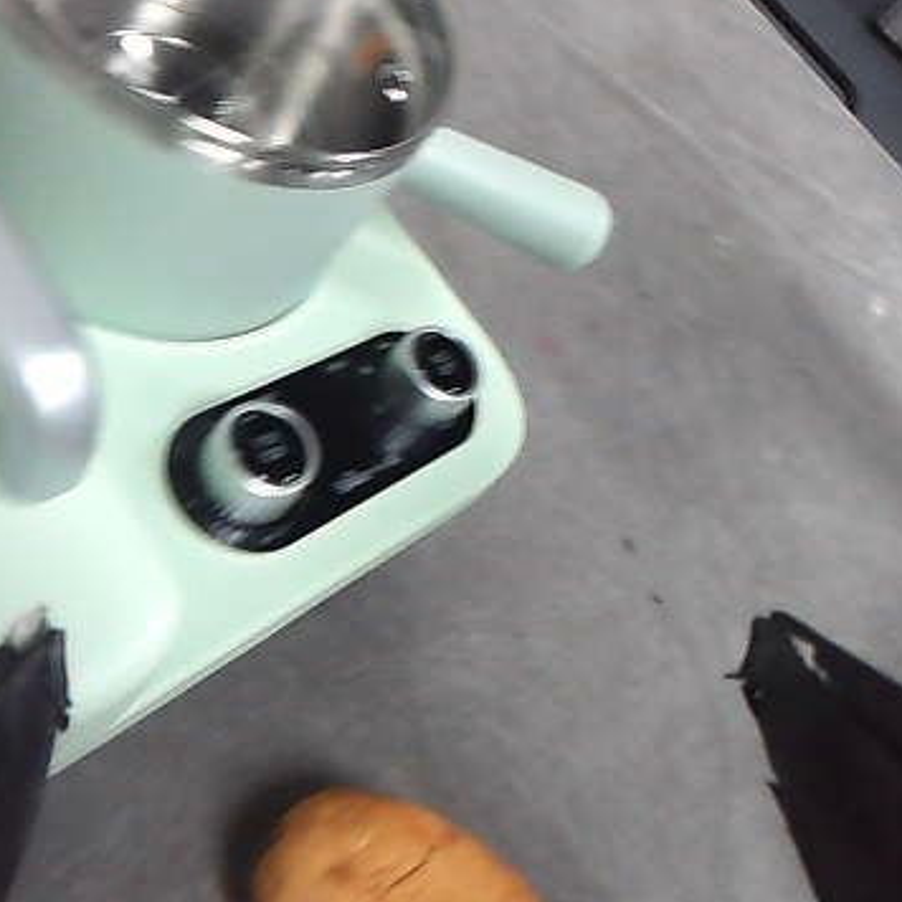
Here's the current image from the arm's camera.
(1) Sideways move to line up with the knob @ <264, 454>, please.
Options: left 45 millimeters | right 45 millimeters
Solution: left 45 millimeters
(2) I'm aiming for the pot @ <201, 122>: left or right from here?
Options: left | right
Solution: left
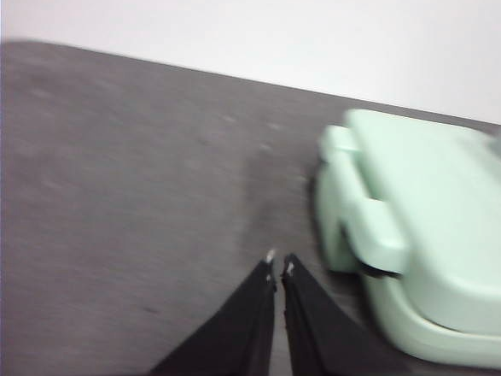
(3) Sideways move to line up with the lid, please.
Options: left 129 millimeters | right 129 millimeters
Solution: right 129 millimeters
